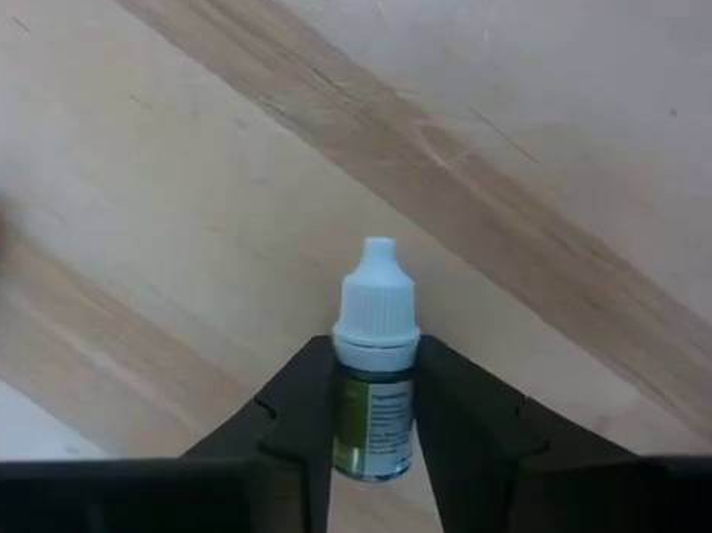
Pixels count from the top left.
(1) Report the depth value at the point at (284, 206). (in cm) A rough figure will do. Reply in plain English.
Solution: The camera sees the point at (284, 206) at a depth of 11 cm.
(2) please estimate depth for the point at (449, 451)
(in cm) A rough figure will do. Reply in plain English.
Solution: In this image, the depth of the point at (449, 451) is roughly 8 cm.
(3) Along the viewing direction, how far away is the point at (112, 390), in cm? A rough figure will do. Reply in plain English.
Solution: The point at (112, 390) has a depth from the camera of 11 cm.
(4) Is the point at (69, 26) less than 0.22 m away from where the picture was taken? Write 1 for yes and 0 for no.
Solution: 1
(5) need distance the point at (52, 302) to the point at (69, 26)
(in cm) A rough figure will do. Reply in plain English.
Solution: The point at (52, 302) and the point at (69, 26) are 6 cm apart.
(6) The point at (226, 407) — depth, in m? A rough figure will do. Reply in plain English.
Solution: From the lens, the point at (226, 407) is about 0.11 m away.
